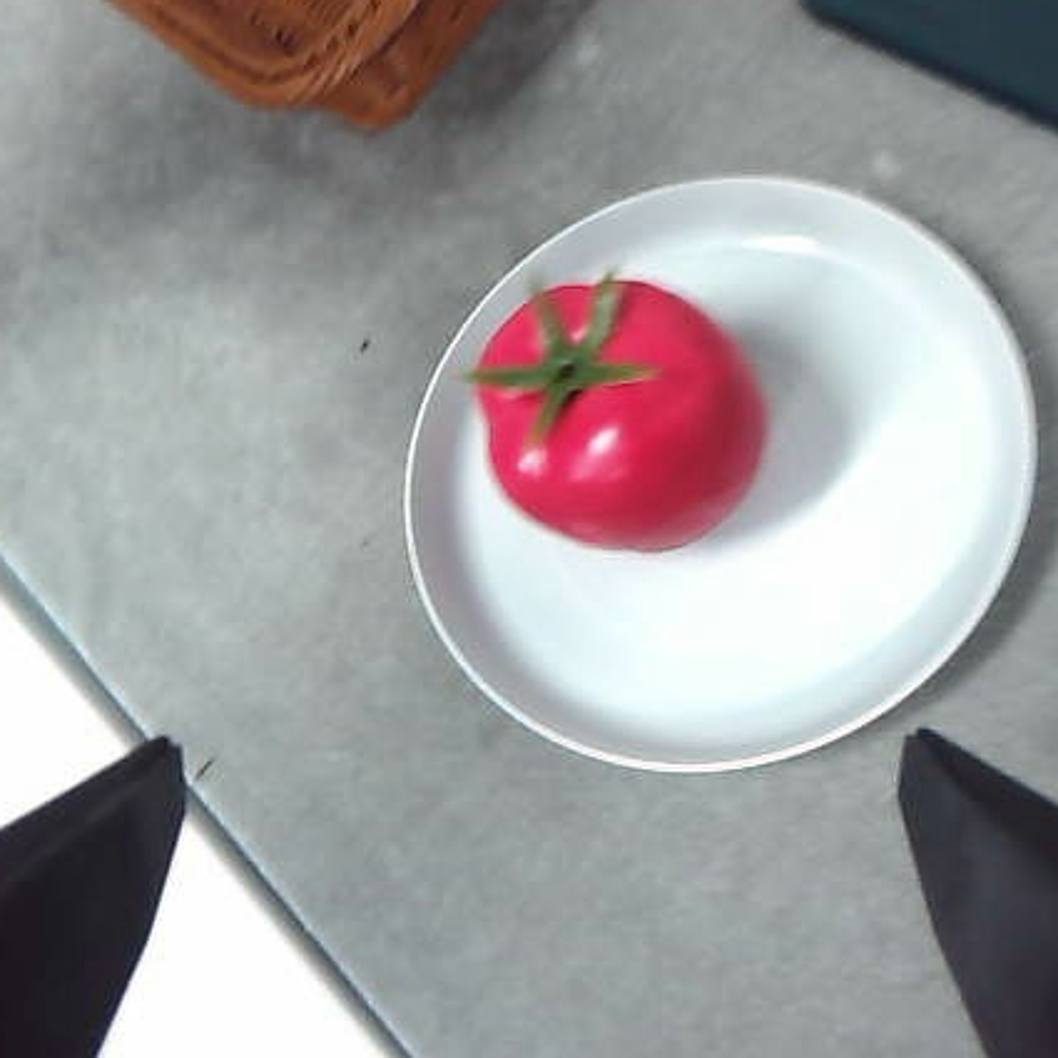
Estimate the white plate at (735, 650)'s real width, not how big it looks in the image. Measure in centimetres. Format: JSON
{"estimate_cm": 18.5}
